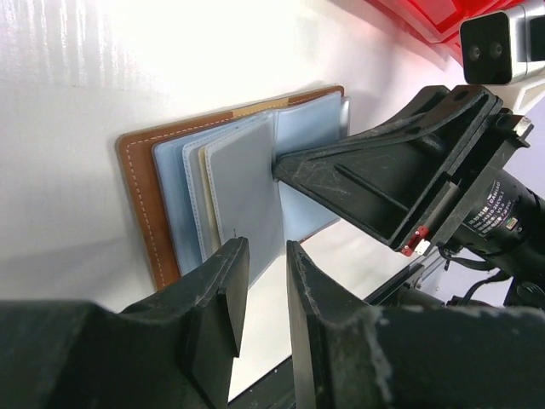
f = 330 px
Which sits closer to the camera, the spot at 94,88 or the spot at 364,228, in this frame?
The spot at 94,88
How far back from the lens is the spot at 406,221? Measure in cm.
~19 cm
The spot at 158,18 and the spot at 171,204: which one is nearer to the camera?
The spot at 158,18
Is the spot at 288,87 farther from the camera than the spot at 357,304?
Yep
For the log: distance between the spot at 171,204 and the spot at 357,304? Measure in cm.
~11 cm
